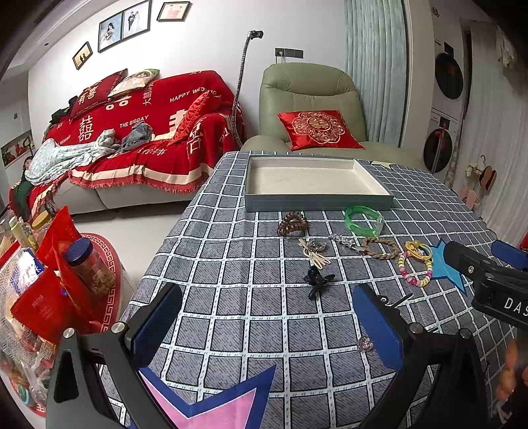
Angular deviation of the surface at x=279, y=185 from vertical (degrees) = 89
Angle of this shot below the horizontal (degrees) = 35
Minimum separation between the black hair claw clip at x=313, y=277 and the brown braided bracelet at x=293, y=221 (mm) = 70
